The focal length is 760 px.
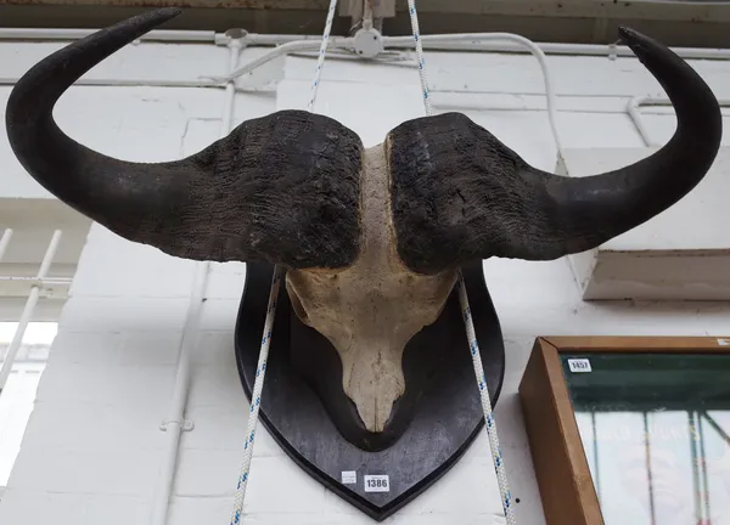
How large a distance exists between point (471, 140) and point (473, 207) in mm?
111

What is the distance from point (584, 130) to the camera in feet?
6.73

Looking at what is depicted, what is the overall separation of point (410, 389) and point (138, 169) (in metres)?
0.56

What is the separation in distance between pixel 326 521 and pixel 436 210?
21.9 inches

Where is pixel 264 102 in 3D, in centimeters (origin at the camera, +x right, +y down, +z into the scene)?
(-27, -43, 207)

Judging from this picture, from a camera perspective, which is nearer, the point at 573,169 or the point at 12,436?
the point at 573,169

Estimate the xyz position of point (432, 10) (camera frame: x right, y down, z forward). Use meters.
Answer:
(0.21, -0.79, 2.39)

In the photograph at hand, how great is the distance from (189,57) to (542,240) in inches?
59.2

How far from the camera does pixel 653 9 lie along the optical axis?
2.44 meters

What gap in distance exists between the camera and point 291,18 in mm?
2385

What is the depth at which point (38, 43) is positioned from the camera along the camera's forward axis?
91.5 inches

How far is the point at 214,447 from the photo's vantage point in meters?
1.35

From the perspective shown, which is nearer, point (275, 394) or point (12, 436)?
point (275, 394)

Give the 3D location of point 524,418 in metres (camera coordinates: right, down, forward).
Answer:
(0.30, 0.29, 1.41)

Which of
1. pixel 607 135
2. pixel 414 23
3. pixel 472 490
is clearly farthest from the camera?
pixel 607 135

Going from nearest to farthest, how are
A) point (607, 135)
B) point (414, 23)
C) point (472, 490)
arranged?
point (472, 490), point (414, 23), point (607, 135)

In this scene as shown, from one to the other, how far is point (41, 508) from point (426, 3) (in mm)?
1804

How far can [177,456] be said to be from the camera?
52.6 inches

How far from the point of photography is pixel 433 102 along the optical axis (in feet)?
7.07

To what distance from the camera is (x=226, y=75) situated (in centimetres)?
210

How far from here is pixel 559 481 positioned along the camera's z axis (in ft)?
4.03

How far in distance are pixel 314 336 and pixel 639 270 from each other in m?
0.68

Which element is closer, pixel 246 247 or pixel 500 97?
pixel 246 247
